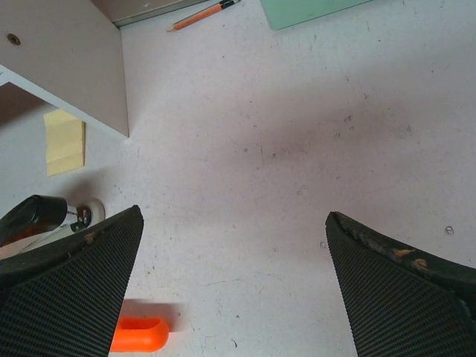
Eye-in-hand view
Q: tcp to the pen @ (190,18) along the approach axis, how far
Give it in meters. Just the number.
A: 0.244
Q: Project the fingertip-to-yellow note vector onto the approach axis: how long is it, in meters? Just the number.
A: 0.171
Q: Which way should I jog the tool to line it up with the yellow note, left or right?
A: left
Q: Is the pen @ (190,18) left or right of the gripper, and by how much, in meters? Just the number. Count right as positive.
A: -0.049
